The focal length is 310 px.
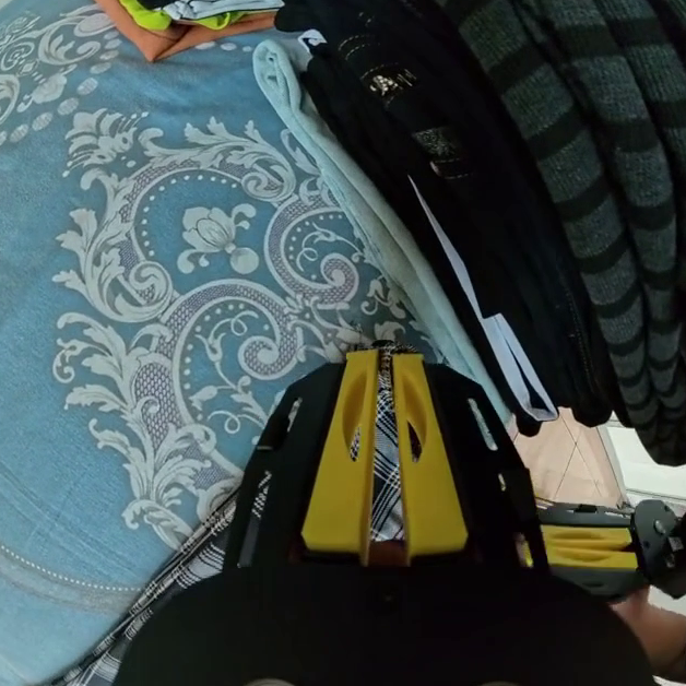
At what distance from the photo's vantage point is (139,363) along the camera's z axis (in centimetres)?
16.0

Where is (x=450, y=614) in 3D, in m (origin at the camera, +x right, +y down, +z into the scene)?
(0.017, 0.048, 0.038)

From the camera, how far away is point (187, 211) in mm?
176

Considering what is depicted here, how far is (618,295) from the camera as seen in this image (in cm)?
9.2

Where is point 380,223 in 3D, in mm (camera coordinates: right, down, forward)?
(22, -76, 186)

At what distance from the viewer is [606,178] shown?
6.8 centimetres

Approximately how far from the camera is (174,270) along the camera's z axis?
0.563ft

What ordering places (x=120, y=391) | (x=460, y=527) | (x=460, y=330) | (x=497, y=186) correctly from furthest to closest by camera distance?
(x=460, y=330)
(x=120, y=391)
(x=497, y=186)
(x=460, y=527)

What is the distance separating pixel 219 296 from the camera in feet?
0.599

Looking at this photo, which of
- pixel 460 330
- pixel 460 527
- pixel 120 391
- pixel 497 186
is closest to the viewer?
pixel 460 527

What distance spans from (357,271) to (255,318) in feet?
0.268

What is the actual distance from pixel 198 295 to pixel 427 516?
0.564ft

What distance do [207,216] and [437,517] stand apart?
20.2 cm

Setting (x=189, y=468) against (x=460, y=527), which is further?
(x=189, y=468)

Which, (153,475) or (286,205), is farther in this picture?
(286,205)

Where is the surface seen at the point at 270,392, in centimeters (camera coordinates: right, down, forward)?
(-4.6, 3.1, 19.1)

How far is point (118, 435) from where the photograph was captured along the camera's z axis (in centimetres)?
15.1

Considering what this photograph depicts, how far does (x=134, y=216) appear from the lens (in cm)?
16.1

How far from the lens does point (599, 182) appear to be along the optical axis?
0.232ft

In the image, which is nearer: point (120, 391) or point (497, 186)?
point (497, 186)

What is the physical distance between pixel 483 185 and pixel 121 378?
21.6cm

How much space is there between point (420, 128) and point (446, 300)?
0.109 m

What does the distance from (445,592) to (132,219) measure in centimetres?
22.7
